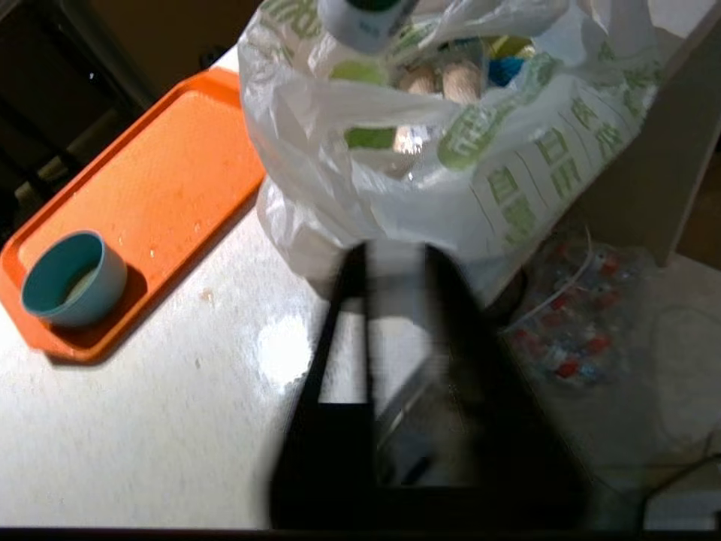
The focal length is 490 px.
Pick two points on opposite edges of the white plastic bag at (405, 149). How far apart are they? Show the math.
Real size ≈ 29.9 cm
Endpoints: (257, 149), (621, 149)
Size in pixels = 621 - 257 = 364 px
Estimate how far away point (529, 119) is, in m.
0.376
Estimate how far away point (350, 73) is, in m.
0.514
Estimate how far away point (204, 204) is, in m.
0.651
